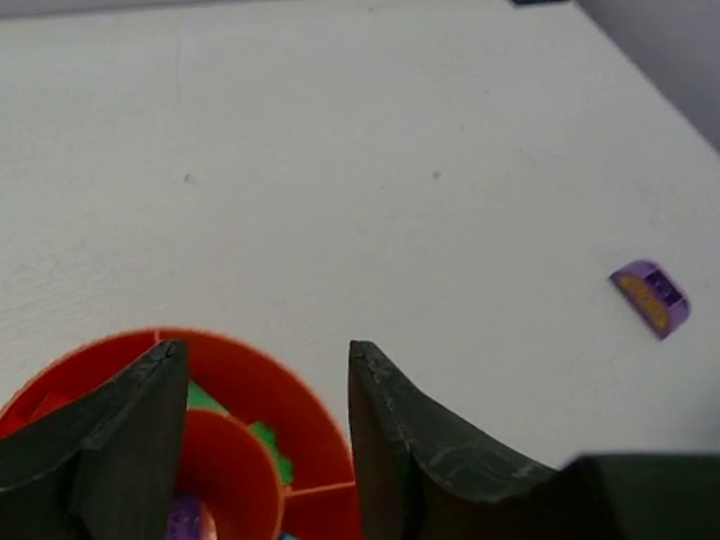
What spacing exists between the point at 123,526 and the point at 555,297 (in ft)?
1.498

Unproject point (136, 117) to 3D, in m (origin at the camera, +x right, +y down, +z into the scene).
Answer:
(-0.157, -0.108, 0.438)

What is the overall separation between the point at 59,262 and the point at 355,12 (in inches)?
15.35

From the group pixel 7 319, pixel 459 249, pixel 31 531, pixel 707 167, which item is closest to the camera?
pixel 31 531

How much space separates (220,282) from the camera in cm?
39.5

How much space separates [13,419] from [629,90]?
2.352 feet

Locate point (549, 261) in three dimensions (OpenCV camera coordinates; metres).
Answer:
(0.149, -0.007, 0.532)

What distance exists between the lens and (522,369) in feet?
1.507

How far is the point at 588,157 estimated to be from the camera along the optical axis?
2.091 ft

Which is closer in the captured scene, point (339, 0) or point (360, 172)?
point (360, 172)

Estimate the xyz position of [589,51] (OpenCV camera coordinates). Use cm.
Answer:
(25.8, -24.8, 76.0)

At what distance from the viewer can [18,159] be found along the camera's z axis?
1.248 ft

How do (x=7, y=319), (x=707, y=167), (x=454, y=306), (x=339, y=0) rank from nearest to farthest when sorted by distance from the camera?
(x=7, y=319)
(x=454, y=306)
(x=339, y=0)
(x=707, y=167)

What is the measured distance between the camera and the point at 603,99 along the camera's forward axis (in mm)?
711

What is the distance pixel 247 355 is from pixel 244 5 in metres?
0.388

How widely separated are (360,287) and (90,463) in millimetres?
360

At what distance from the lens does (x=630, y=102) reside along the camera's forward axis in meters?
0.731

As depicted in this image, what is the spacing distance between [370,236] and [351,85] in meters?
0.158

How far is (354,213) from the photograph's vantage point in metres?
0.473

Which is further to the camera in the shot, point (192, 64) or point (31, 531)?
point (192, 64)

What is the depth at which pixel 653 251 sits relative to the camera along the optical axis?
59.8 cm

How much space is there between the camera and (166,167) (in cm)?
42.4
